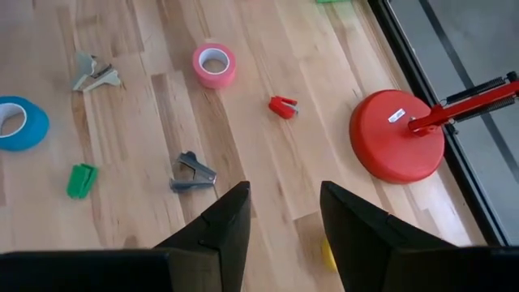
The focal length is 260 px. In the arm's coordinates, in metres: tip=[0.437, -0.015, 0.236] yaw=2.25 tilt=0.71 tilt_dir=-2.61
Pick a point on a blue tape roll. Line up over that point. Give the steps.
Blue tape roll: pixel (22, 139)
Where the gripper would land: (247, 224)
Gap right in the image ~ -0.267 m
Gap up in the image ~ 0.087 m
Image right, in the arm's axes = (cos(yaw), sin(yaw)) = (cos(2.25), sin(2.25)) = (-0.628, 0.778)
Image up, in the arm's axes = (-sin(yaw), cos(yaw)) = (-0.778, -0.628)
Move = gap right * image right + gap up * image up = -0.267 * (-0.628, 0.778) + 0.087 * (-0.778, -0.628) = (0.100, -0.262) m
Goal = tip + move = (0.437, -0.015) + (0.100, -0.262) = (0.537, -0.277) m
Distance to move = sqrt(0.100**2 + (-0.262)**2) = 0.280 m
Lined up to begin with (within 0.02 m)? 0.280 >= 0.02, so no
